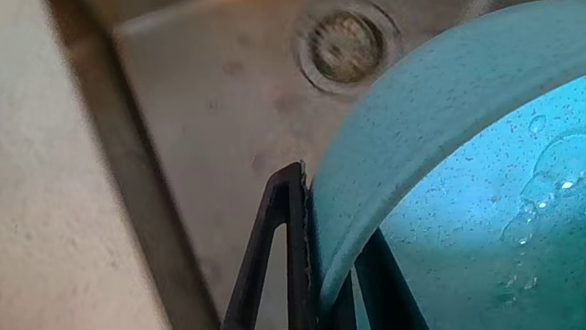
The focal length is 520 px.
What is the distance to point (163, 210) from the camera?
482 mm

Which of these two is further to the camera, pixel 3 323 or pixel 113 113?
pixel 113 113

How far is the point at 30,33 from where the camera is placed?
32.9cm

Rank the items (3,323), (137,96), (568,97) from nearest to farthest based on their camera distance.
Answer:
(568,97) → (3,323) → (137,96)

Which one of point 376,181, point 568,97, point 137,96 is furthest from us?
point 137,96

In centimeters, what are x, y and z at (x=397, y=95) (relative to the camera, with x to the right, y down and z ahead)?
(1.9, -1.3, 10.0)

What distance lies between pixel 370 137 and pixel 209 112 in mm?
485

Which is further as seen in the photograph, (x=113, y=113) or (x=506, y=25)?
(x=113, y=113)

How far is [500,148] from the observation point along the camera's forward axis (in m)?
0.15

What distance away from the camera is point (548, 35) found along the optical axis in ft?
0.29

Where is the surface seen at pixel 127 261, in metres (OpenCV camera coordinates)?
(-0.098, 0.058, 0.302)

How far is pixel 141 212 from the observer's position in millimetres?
362

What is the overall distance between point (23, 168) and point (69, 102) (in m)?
0.05

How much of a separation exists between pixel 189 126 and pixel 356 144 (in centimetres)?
47.8

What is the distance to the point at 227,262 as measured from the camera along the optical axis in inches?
20.72

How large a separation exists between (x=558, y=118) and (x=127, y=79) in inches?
19.22

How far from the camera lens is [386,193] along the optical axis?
8.2 cm

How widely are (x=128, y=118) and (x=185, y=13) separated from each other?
0.16 meters

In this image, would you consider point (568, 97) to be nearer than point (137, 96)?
Yes

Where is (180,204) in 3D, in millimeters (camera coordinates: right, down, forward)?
(-117, 41, 534)

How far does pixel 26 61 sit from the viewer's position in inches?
12.73

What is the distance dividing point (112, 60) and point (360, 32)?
0.28 metres

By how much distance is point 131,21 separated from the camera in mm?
567
